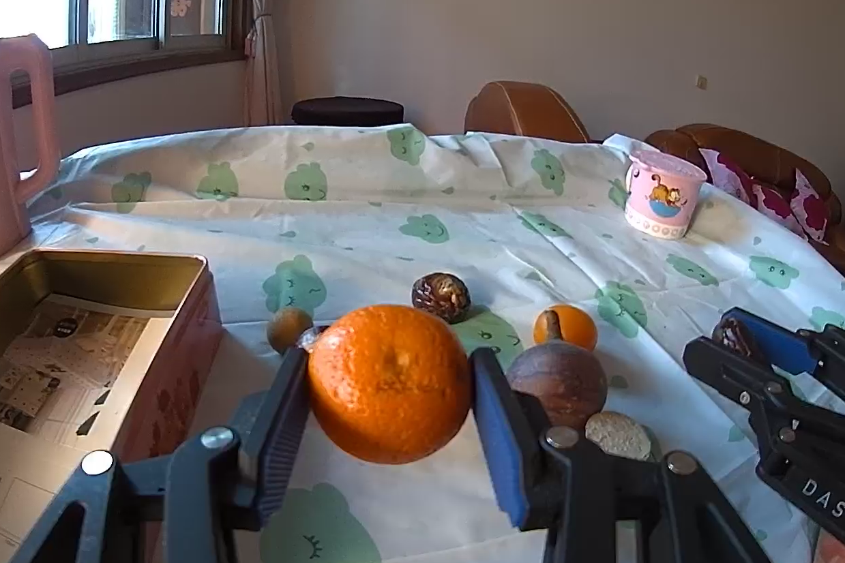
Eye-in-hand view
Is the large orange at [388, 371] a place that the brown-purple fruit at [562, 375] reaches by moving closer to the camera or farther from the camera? Closer.
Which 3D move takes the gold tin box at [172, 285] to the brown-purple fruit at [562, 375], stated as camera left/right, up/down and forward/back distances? Right 20.4 centimetres; down 3.2 centimetres; back 6.4 centimetres.
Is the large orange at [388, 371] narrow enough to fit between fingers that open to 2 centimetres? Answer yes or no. No.
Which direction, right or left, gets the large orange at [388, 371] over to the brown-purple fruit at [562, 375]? Right.
